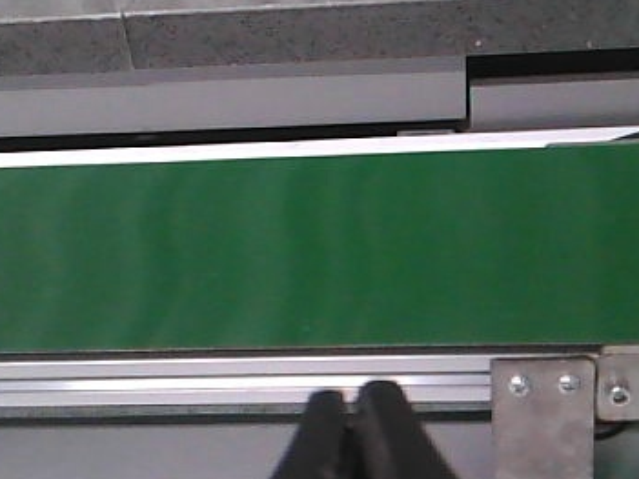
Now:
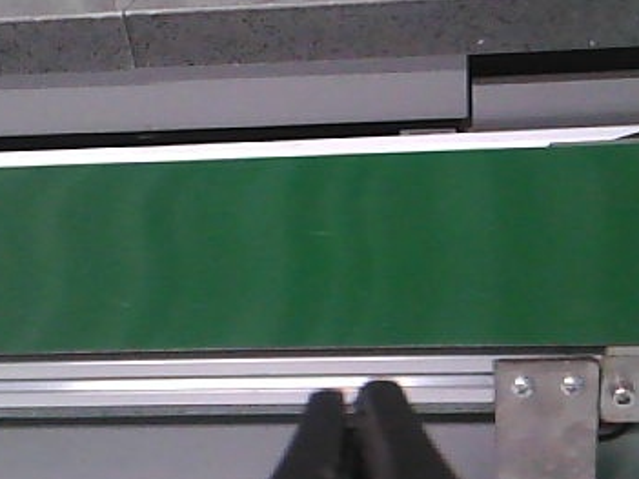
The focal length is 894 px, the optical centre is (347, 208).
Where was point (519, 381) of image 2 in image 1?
[516, 380]
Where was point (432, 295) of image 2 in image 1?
[429, 295]
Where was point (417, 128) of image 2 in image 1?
[415, 129]
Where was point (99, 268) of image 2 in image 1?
[98, 268]
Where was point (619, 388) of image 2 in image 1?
[616, 387]
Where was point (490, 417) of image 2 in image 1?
[487, 416]
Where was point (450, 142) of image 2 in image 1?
[448, 143]
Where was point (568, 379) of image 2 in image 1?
[565, 378]
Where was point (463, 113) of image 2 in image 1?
[461, 114]
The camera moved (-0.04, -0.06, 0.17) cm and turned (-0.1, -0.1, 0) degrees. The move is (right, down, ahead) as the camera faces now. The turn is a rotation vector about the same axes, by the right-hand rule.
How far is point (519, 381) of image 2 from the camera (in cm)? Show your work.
In image 1: (516, 380)
Lens distortion: small
With the camera's turn undone = (516, 380) rotated by (0.1, 0.1, 0) degrees = (518, 378)
Shift in y = 378 − 381 = -3 px, too small to triangulate
Estimated depth ≈ 29.7 cm
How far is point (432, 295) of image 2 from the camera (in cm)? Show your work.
In image 1: (429, 295)
Lens distortion: small
With the camera's turn undone = (429, 295) rotated by (0.1, 0.1, 0) degrees = (431, 293)
Shift in y = 293 − 295 = -2 px, too small to triangulate
Estimated depth ≈ 32.6 cm
